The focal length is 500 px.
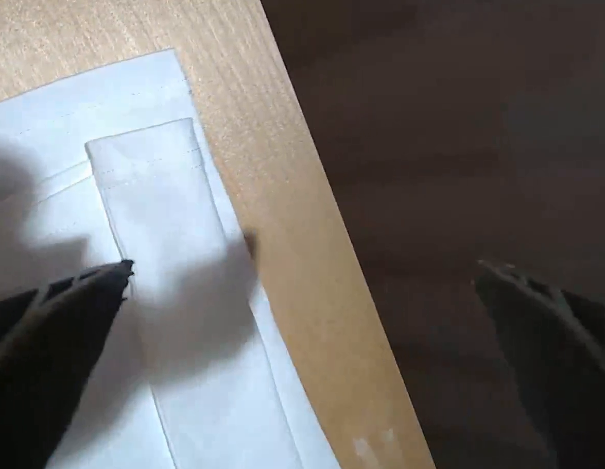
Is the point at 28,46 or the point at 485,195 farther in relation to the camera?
the point at 485,195

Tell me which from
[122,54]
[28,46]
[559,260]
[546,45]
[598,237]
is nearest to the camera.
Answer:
[28,46]

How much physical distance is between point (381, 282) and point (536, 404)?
109.0cm

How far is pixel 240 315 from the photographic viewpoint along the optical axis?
237mm

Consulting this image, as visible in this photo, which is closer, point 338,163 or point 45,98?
point 45,98

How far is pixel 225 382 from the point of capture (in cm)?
23.4

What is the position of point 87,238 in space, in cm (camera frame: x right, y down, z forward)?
(-8.4, 0.3, 19.5)

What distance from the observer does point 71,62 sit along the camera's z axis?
0.628 feet

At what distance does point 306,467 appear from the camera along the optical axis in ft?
0.87

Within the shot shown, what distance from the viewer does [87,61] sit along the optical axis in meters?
0.20

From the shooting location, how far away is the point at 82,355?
0.10 metres

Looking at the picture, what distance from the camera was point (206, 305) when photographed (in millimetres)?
227

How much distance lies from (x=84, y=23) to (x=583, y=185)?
705mm

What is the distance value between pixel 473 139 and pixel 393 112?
0.534 feet

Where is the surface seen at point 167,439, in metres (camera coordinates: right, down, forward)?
(-0.057, 0.087, 0.219)

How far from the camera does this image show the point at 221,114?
0.776 feet

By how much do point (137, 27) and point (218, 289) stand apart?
0.402ft

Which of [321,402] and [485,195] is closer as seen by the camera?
[321,402]

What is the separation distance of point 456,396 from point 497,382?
15.3cm

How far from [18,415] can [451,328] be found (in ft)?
3.48

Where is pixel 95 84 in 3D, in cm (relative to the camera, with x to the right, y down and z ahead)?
(-8.4, -5.8, 19.2)

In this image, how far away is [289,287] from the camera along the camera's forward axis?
264 millimetres

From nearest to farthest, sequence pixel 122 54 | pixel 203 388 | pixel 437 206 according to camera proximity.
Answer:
1. pixel 122 54
2. pixel 203 388
3. pixel 437 206
